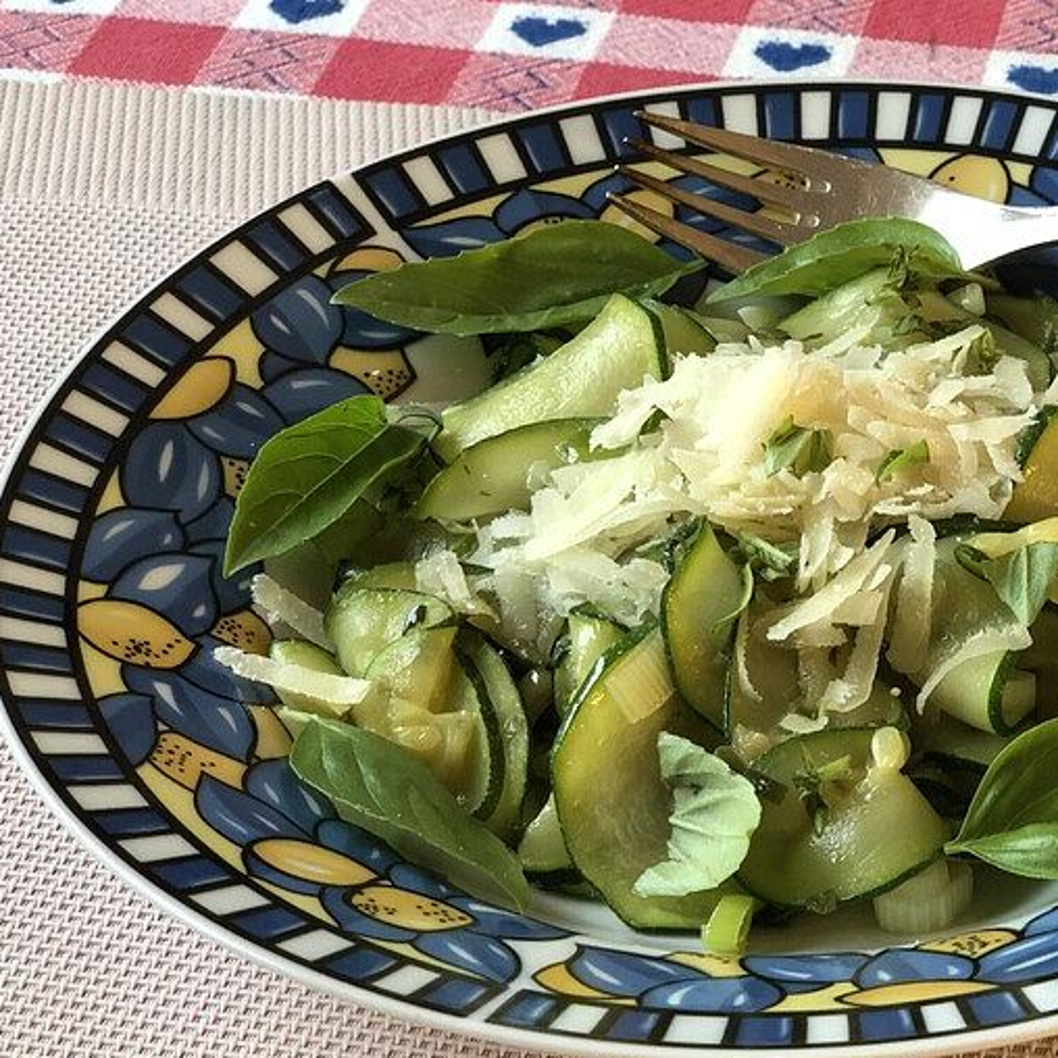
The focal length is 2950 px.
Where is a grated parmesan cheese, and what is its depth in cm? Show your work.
Location: (773, 498)
Edges: (436, 573), (1031, 419)
Size in pixels = √((1031 − 436)² + (573 − 419)²) = 615 px
Real size ≈ 9.0 cm
Depth = focal length × real size / size in pixels = 2950 × 9.0 / 615 = 43.2 cm
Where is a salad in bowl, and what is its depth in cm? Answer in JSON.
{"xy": [800, 584], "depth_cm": 42.3}
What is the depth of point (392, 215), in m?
0.49
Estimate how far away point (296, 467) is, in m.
0.45
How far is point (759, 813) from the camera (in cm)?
39.8
